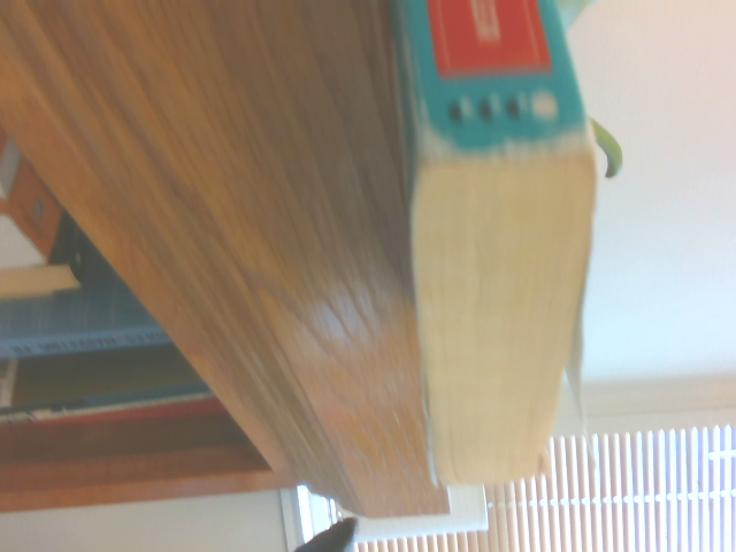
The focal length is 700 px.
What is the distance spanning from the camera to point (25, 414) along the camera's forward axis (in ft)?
1.576

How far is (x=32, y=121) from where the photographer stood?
184 millimetres

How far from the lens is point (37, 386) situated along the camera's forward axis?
1.567 ft

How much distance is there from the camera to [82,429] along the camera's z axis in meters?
0.492

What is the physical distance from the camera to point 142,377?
47.0cm

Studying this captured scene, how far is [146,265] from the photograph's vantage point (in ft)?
0.779

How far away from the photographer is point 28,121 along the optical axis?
184mm
